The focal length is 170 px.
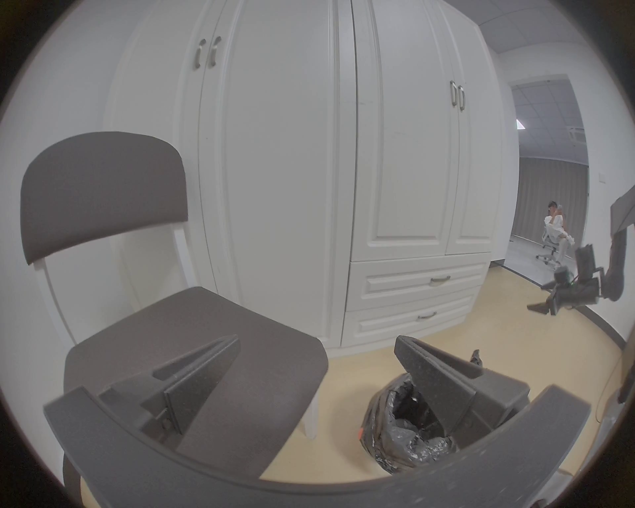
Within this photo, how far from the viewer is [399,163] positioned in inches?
16.56

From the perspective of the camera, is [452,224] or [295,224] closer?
[295,224]

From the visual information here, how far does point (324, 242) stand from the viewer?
46.8cm

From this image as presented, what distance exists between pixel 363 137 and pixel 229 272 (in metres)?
0.515

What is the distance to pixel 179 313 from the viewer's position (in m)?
0.263

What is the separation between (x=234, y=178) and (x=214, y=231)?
5.85 inches

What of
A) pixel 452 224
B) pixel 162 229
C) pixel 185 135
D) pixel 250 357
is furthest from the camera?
pixel 452 224

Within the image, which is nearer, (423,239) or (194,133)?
(194,133)

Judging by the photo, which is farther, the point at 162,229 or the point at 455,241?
the point at 455,241

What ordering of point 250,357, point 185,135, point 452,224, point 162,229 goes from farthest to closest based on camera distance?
point 452,224
point 162,229
point 185,135
point 250,357

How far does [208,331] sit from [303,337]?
0.154 meters

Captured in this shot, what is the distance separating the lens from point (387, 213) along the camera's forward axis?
466 mm

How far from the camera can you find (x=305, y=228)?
1.460 ft

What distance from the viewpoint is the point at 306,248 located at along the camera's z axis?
0.465 m

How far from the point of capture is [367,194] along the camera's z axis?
1.440 ft

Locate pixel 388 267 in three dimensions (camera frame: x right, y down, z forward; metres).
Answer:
(0.232, 0.042, 0.527)

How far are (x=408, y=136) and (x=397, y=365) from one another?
83.6 centimetres

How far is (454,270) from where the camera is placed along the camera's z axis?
0.591 m

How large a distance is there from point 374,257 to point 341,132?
0.364m

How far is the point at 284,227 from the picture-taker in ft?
1.430

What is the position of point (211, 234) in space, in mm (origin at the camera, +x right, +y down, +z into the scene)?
(-276, -52, 410)

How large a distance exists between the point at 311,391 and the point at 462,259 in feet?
2.486

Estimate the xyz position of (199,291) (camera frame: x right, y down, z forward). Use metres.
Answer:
(-0.270, 0.085, 0.346)
